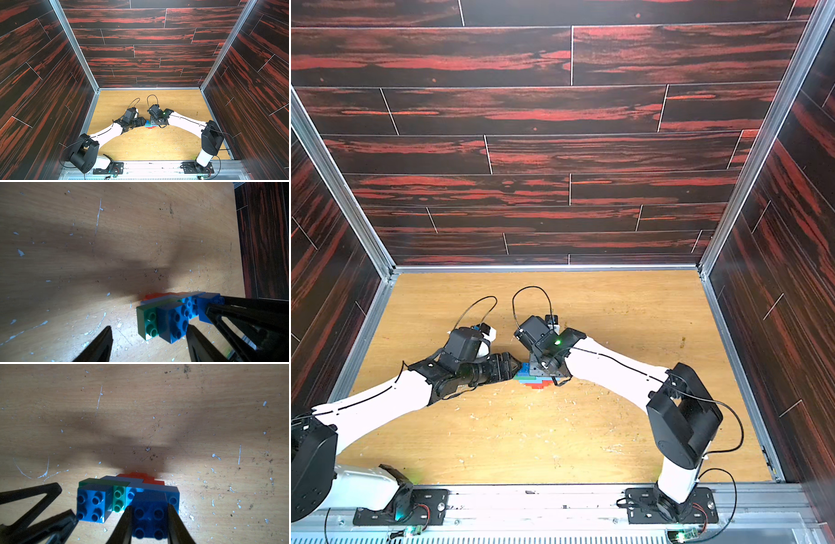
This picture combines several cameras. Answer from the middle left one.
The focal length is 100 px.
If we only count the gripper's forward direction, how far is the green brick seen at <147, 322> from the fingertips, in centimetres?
0.8 centimetres.
